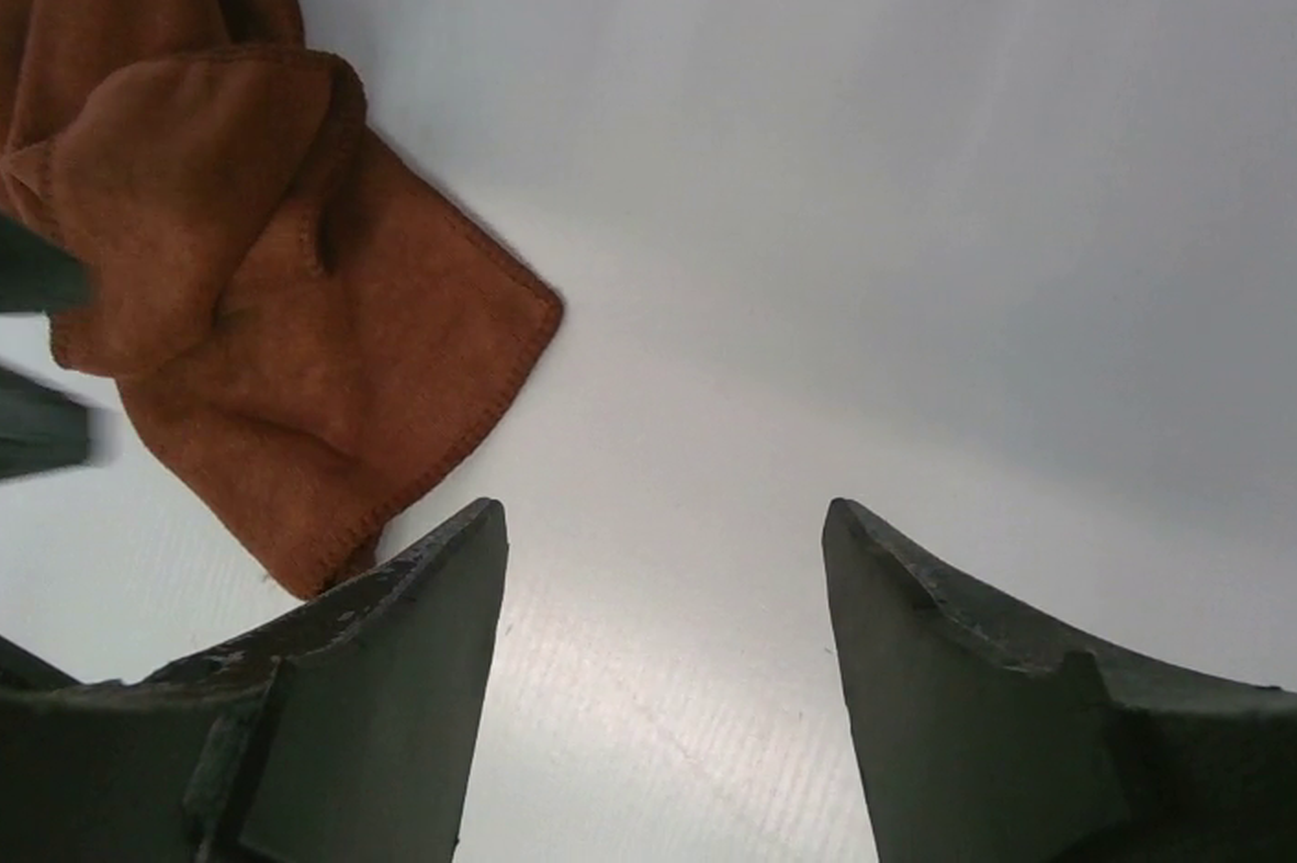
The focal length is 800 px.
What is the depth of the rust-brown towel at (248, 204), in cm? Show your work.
Physical size ≈ 14.3 cm
Opposite edges: (62, 363), (365, 106)
Size in pixels = √((365 - 62)² + (363 - 106)²) = 397 px
Depth = focal length × physical size / size in pixels = 800 × 14.3 / 397 = 28.8 cm
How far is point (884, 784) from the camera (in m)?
0.11
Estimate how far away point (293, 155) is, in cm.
26.5
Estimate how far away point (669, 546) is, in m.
0.26
